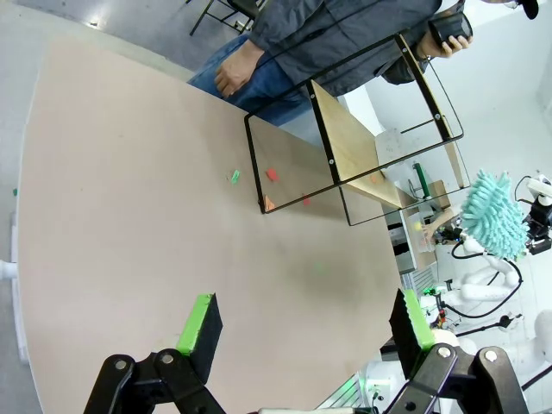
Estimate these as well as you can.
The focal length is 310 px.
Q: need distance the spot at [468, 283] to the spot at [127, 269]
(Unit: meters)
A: Roughly 2.270 m
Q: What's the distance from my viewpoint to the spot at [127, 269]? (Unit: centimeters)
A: Roughly 32.1 cm
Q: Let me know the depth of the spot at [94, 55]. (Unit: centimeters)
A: Roughly 35.7 cm
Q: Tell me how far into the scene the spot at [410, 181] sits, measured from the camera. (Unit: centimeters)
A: Roughly 221.5 cm
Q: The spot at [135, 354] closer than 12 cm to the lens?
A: No
